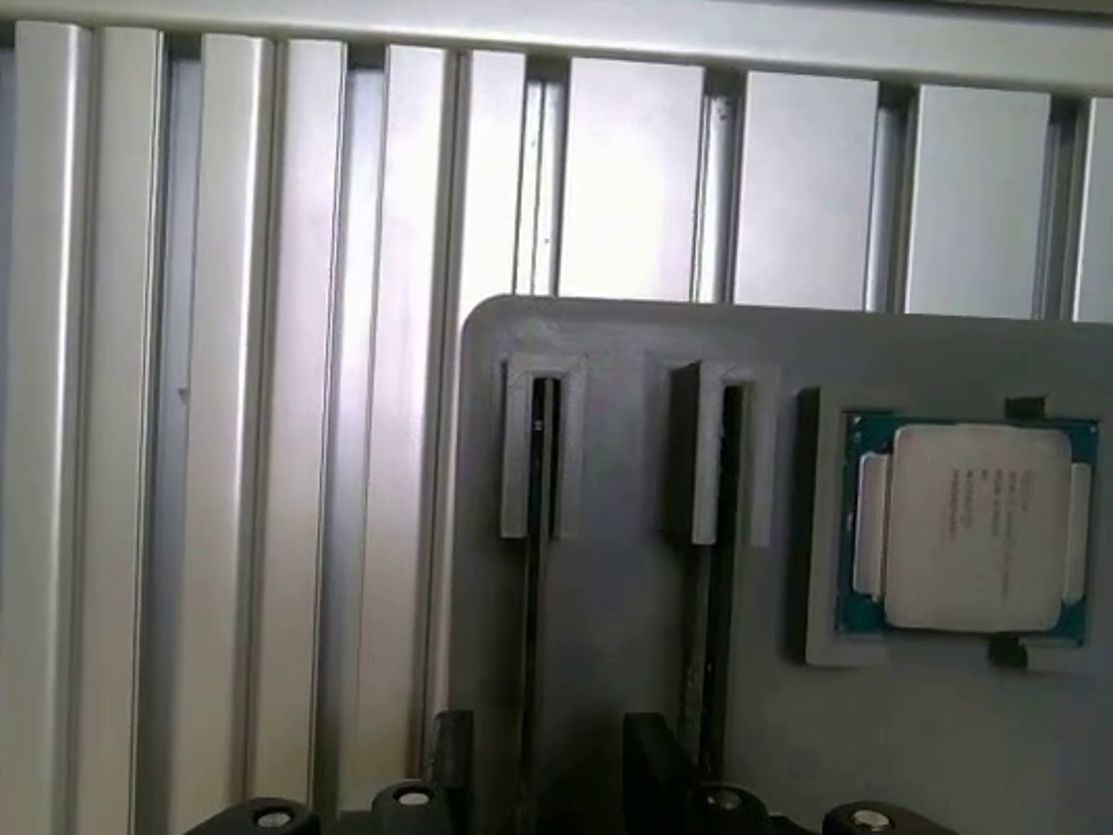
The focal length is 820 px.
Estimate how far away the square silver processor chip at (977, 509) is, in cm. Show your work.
True size ≈ 4.2 cm
Endpoints: (972, 629), (982, 424)
Apparent size = √((982 − 972)² + (629 − 424)²) = 205 px
Distance = focal length × true size / apparent size = 820 × 4.2 / 205 = 16.8 cm
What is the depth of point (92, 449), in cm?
18.0
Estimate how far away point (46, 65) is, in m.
0.175
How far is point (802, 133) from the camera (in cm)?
18.2
